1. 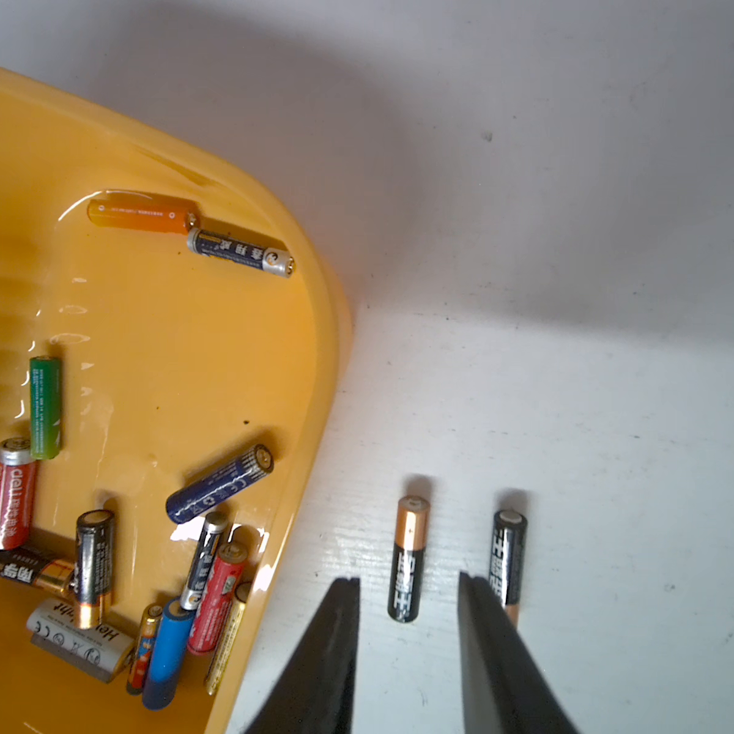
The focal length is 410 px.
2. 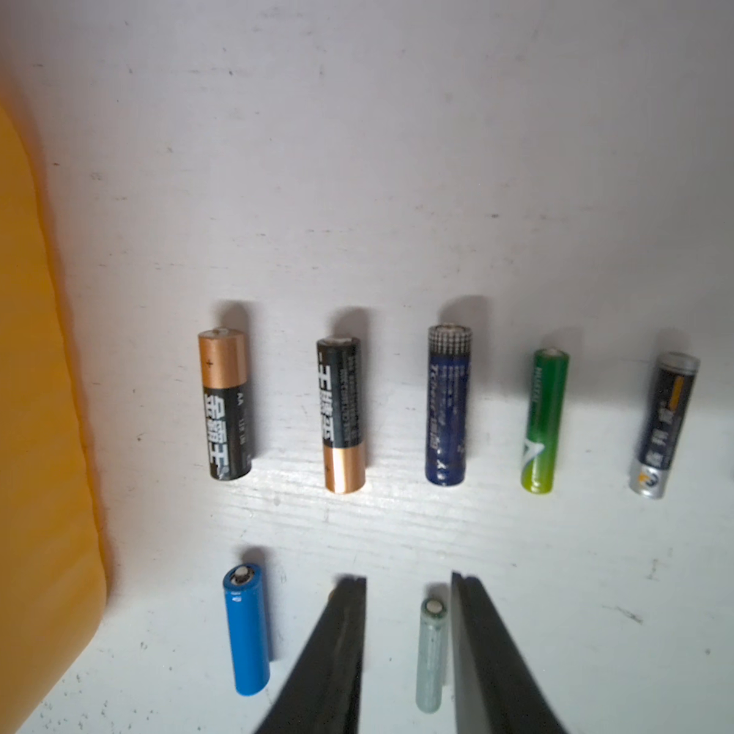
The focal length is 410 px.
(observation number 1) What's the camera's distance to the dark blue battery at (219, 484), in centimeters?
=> 17.3
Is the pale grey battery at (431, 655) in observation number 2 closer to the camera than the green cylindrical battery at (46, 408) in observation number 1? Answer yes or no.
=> Yes
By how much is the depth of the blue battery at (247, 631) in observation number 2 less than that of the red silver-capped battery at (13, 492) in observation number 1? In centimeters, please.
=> 2.9
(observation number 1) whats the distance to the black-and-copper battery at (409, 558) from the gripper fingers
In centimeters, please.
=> 7.8
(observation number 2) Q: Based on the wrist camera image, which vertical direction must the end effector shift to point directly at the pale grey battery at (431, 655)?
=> down
